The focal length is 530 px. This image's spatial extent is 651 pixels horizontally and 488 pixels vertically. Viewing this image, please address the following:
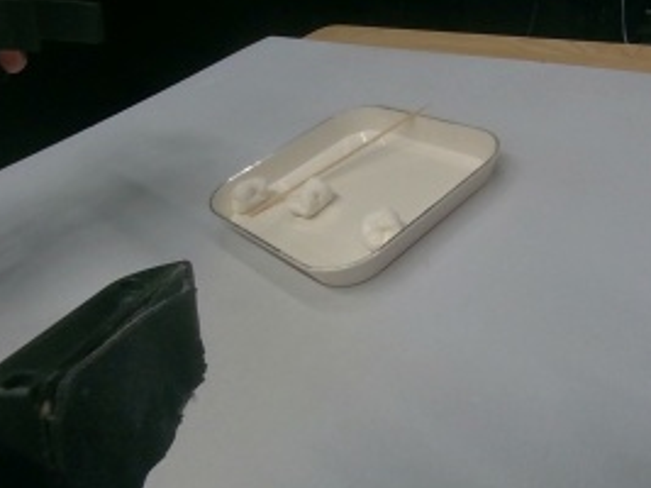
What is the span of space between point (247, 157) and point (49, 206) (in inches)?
6.85

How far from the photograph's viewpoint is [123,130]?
580mm

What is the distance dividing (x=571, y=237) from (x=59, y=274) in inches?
12.90

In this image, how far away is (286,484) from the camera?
205 millimetres

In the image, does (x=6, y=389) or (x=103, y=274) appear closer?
(x=6, y=389)

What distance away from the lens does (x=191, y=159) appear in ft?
1.545

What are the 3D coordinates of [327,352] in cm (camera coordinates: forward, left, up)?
(25.0, -0.2, -5.1)

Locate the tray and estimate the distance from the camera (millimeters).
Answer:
[427, 164], 349 millimeters

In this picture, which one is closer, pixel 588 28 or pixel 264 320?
pixel 264 320

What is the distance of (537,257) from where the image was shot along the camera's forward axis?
0.837 ft

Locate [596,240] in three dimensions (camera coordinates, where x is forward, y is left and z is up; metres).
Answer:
(0.251, -0.136, 0.002)

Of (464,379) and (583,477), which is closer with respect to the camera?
(583,477)

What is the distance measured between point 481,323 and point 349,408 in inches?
2.76

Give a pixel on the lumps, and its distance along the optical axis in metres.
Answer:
(310, 201), 0.339 metres

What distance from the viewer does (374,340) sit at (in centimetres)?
24.7

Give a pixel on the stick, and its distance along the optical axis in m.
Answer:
[354,152], 0.393 m

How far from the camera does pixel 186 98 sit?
605 millimetres

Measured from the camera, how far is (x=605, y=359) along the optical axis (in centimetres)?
19.9

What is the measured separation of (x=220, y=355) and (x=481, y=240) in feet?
0.482

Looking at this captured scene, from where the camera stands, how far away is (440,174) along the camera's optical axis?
335 millimetres
